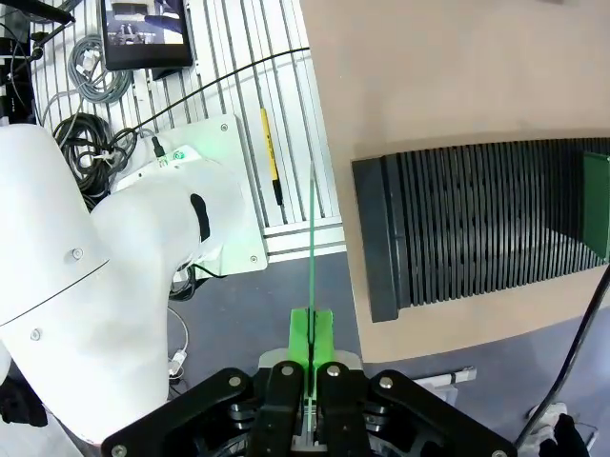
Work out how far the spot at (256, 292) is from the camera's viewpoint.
1.400 m, roughly.

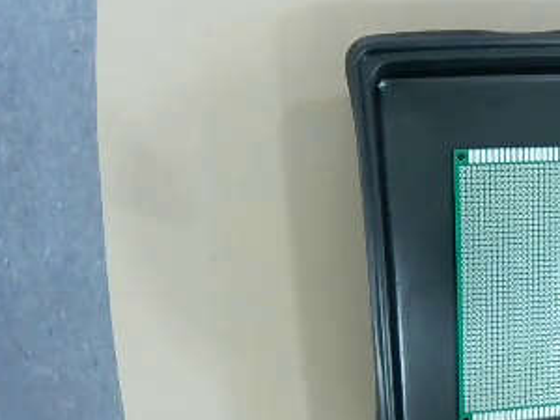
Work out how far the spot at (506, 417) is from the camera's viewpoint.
0.275 m, roughly.

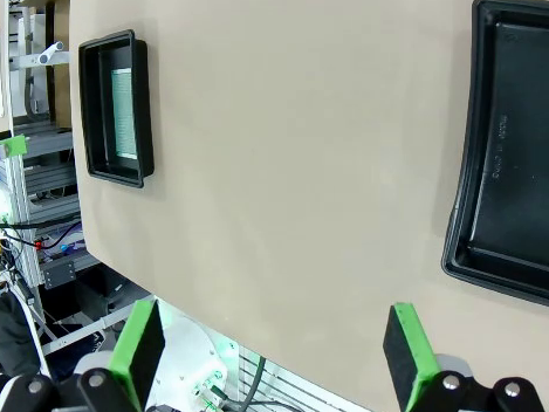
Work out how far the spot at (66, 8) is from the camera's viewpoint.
1.482 m, roughly.

